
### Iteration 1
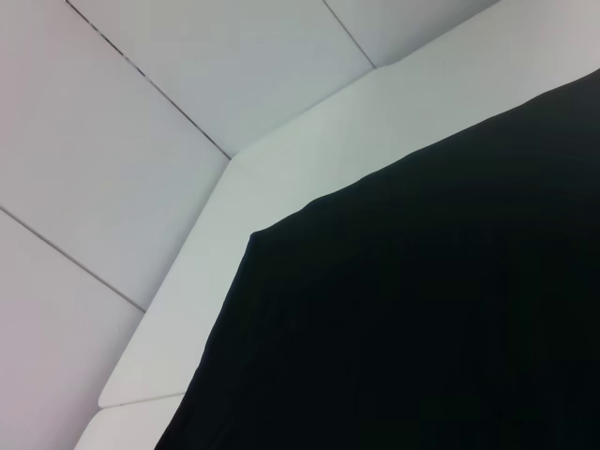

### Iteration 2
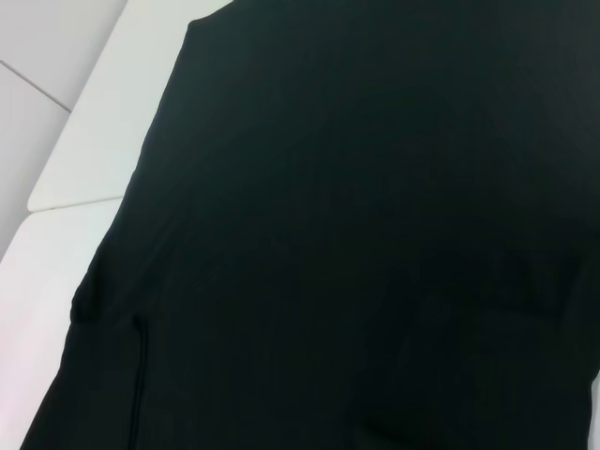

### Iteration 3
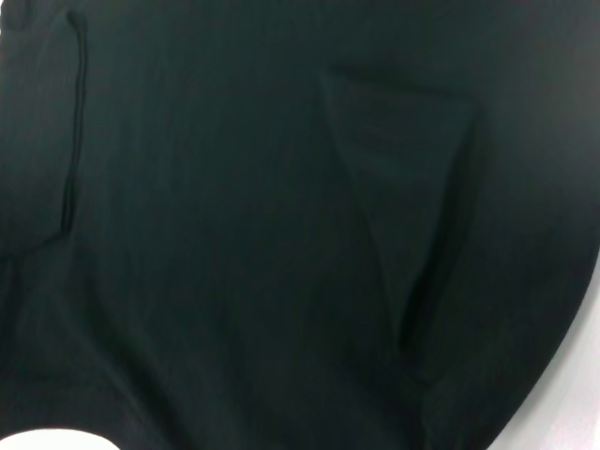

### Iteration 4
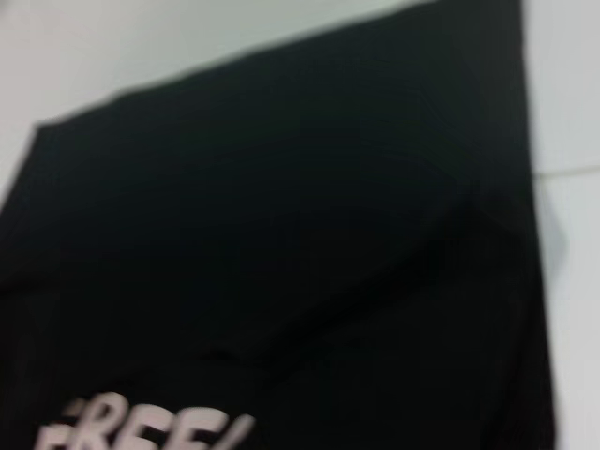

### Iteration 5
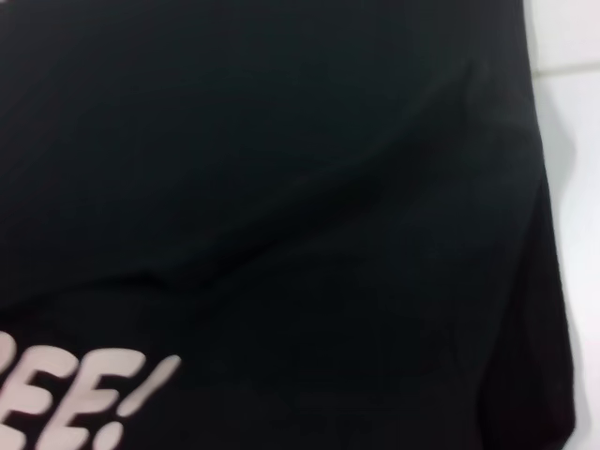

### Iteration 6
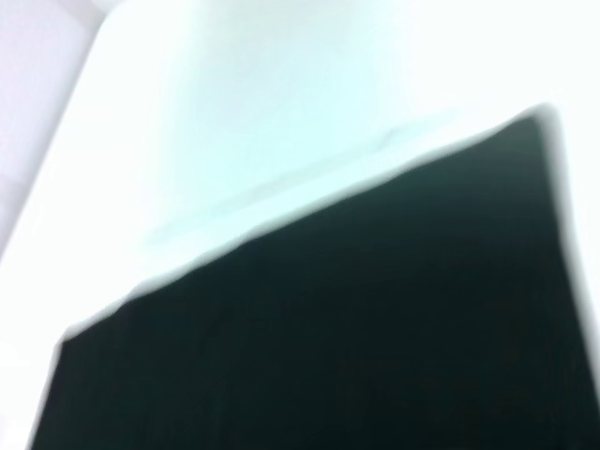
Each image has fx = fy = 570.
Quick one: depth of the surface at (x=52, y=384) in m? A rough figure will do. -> 0.60m from the camera.
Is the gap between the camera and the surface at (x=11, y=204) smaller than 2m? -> Yes
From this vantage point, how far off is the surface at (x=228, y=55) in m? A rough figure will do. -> About 0.70m.
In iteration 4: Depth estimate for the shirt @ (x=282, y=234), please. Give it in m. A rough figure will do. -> Approximately 0.41m.
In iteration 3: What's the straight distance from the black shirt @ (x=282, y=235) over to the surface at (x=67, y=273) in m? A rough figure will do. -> They're about 0.17m apart.
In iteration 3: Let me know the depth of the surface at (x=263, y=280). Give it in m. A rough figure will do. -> The depth is 0.28m.
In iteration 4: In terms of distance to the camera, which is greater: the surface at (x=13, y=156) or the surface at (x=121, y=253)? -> The surface at (x=13, y=156) is the farther one.
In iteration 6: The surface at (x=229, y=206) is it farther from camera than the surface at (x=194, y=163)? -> No
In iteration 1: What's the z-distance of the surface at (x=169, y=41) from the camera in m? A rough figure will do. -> Depth: 1.04m.
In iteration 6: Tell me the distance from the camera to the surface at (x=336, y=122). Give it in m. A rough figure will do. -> It's 0.50m away.
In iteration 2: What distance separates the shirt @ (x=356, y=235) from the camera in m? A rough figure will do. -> Close to 0.41m.
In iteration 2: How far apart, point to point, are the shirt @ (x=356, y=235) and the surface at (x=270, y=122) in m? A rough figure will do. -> About 0.19m, straight-line.
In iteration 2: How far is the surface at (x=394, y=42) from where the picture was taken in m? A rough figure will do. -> The depth is 0.50m.
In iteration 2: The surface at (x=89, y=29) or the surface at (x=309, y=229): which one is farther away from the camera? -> That's the surface at (x=89, y=29).
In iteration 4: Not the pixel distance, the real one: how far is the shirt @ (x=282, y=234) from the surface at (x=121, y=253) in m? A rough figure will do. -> Close to 0.15m.
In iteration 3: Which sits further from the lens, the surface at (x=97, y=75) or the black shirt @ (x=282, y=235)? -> I'd go with the surface at (x=97, y=75).
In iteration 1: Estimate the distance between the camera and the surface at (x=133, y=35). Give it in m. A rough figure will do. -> About 1.05m.
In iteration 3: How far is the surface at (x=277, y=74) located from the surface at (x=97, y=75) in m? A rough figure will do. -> approx 0.17m
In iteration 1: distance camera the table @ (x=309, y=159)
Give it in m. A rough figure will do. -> Estimated at 0.92m.
